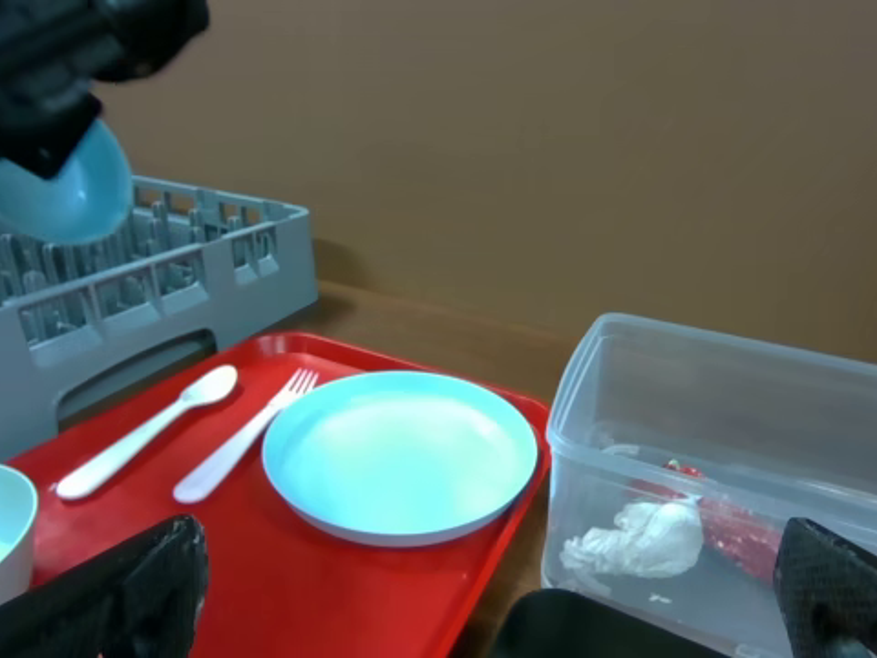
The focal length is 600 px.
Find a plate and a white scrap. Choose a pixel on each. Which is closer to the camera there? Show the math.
Plate: at (397, 450), depth ≈ 42.1 cm
White scrap: at (649, 549), depth ≈ 28.0 cm
Comparison: 28.0 < 42.1
Closer to the camera: white scrap
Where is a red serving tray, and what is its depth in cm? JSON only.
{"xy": [316, 594], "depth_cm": 30.8}
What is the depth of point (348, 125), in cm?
64.5
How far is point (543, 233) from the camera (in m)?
0.611
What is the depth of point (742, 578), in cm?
26.8
